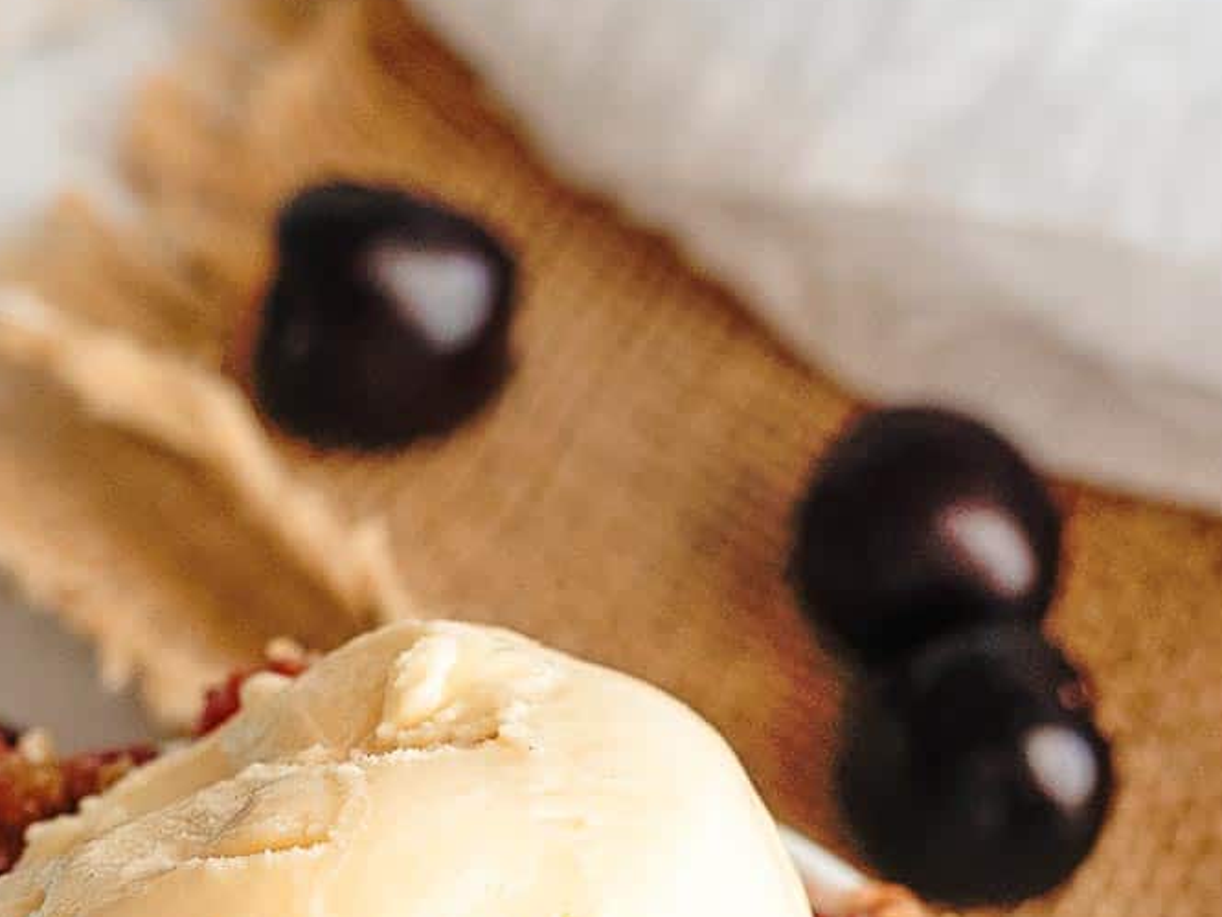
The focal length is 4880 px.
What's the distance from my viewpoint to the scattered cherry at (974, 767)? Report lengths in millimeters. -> 370 mm.
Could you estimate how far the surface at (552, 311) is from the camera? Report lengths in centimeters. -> 42.3 cm.
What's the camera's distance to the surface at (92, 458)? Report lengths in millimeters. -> 411 mm.
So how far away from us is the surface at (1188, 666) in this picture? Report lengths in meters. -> 0.395 m.
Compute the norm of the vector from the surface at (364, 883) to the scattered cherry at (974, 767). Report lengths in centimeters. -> 9.9 cm.
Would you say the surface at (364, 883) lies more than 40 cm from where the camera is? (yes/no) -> No.
